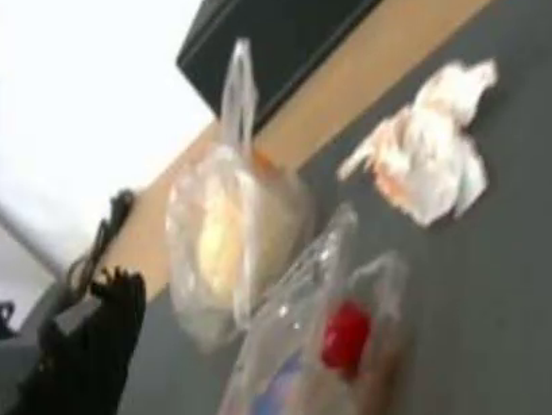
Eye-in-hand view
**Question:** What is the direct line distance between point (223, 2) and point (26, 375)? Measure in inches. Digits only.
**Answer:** 21.7

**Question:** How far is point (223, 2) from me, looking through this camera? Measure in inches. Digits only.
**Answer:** 24.5

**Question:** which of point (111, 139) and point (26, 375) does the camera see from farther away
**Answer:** point (111, 139)

